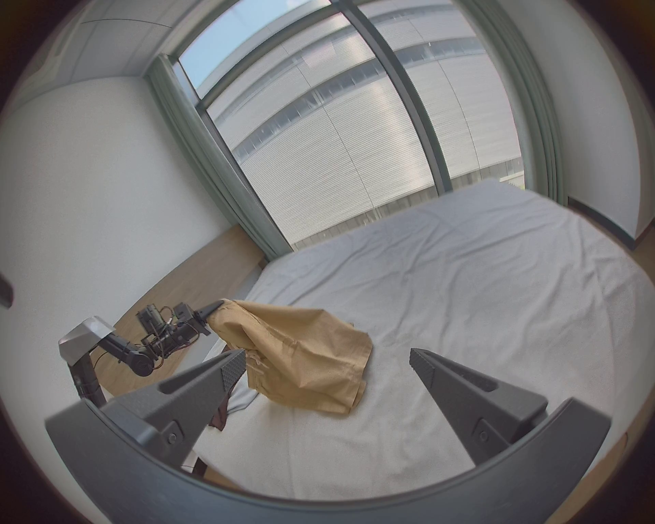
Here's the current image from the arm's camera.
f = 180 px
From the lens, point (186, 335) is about 34cm away.
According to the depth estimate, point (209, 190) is 133cm from the camera.
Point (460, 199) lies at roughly 87cm from the camera.
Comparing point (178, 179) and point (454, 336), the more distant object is point (178, 179).
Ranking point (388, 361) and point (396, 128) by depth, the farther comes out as point (396, 128).
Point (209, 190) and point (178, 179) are 30cm apart.
